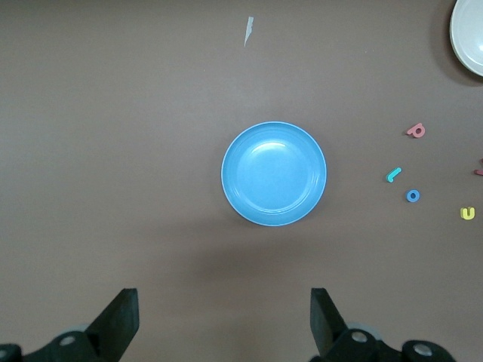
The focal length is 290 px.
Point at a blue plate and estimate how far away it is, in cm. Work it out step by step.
Location: (274, 169)
Endpoints: (221, 173), (326, 173)
Size in the image = 326 − 221 = 105 px
Physical size ≈ 19.7 cm
Distance = focal length × physical size / size in the image = 290 × 19.7 / 105 = 54.4 cm
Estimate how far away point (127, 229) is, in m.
0.580
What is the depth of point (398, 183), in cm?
57.8
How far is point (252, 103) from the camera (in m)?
0.558
